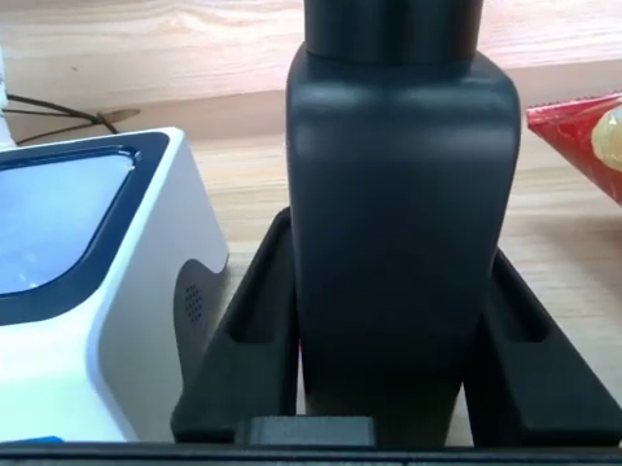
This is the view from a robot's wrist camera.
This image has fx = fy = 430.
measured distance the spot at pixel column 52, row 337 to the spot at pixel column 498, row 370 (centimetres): 9.2
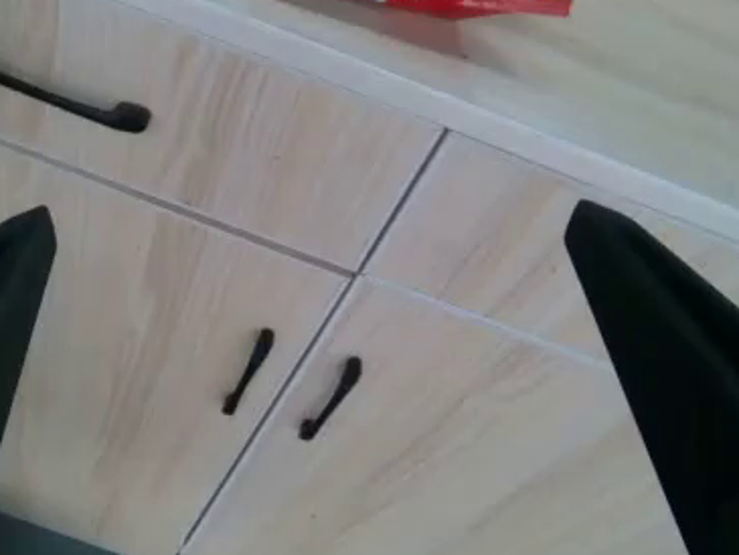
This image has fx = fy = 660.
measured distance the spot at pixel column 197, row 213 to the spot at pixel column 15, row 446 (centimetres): 60.1
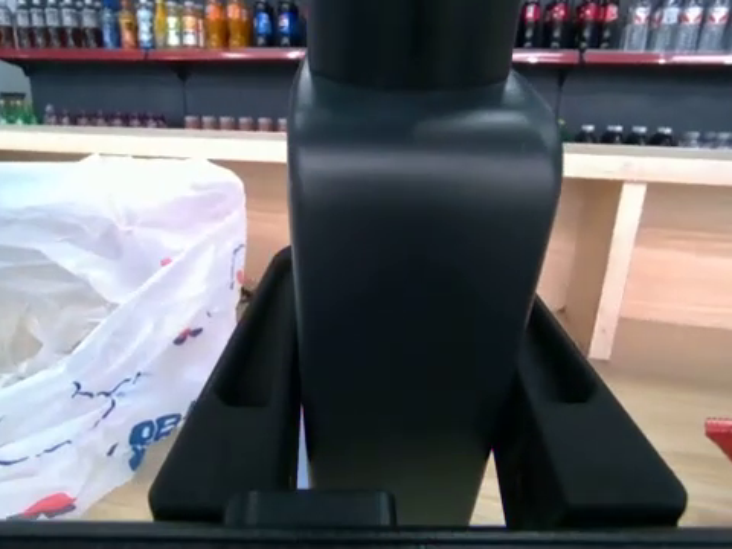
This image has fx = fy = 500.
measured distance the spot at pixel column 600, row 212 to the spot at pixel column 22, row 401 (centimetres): 42.9
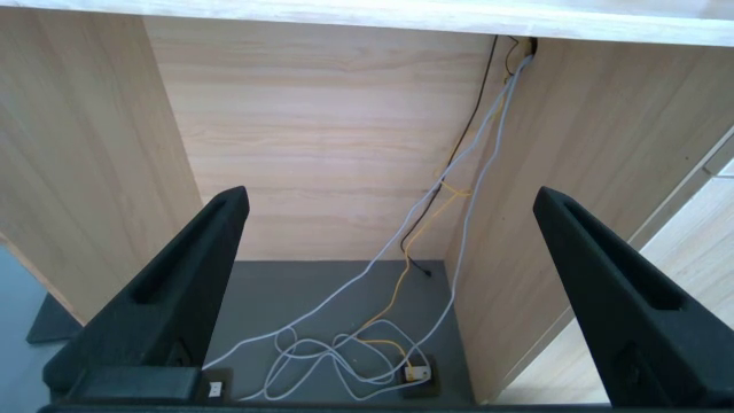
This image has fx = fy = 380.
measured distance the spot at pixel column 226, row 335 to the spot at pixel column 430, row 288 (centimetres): 59.2
